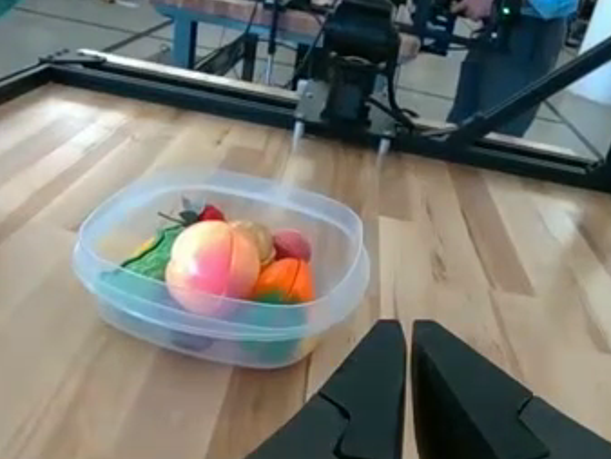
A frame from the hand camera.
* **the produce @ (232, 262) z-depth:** 13.8 inches.
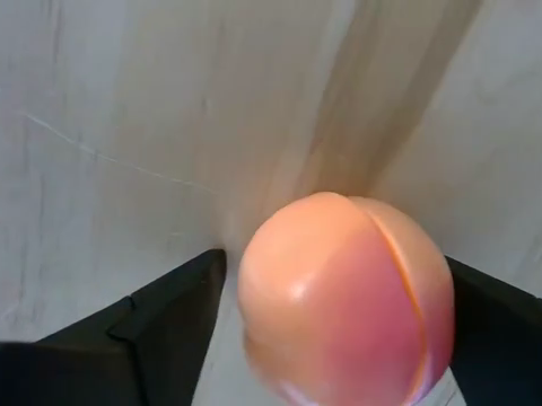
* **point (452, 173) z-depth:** 4.1 inches.
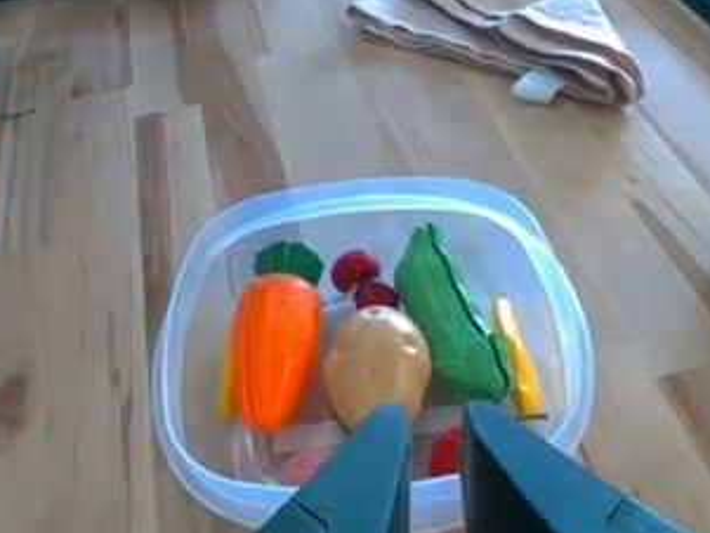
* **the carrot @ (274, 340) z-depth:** 13.7 inches.
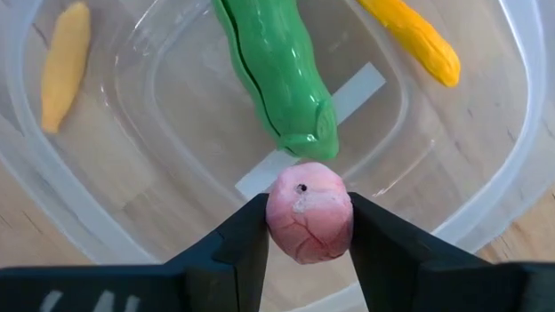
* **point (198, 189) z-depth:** 5.9 inches.
